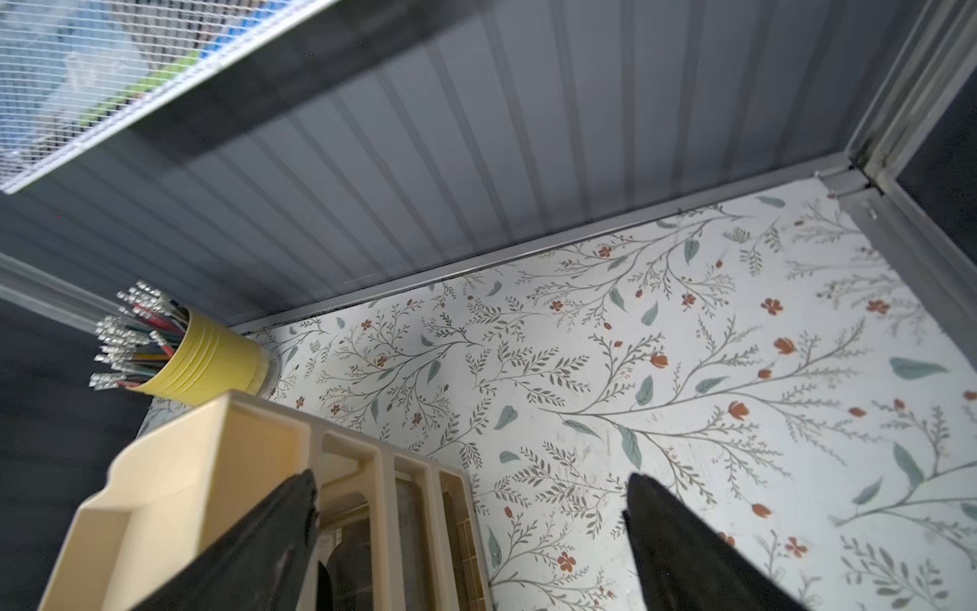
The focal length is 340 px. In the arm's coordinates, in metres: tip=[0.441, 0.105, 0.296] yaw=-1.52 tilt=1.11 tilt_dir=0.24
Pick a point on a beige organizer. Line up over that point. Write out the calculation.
Beige organizer: pixel (140, 507)
Spot straight below the gripper: (589, 540)
Error right in the picture ≈ -0.241 m
Error up in the picture ≈ 0.008 m
Picture right, in the arm's axes = (cos(yaw), sin(yaw)) = (cos(-1.52), sin(-1.52)) = (0.051, -0.999)
Picture up, in the arm's axes = (-sin(yaw), cos(yaw)) = (0.999, 0.051)
Move = error right * picture right + error up * picture up = -0.241 * (0.051, -0.999) + 0.008 * (0.999, 0.051) = (-0.004, 0.241) m
Goal = tip + move = (0.441, 0.105) + (-0.004, 0.241) = (0.437, 0.346) m
Distance to move = sqrt((-0.004)^2 + 0.241^2) = 0.241 m
Already lined up (within 0.02 m)? 0.241 >= 0.02, so no
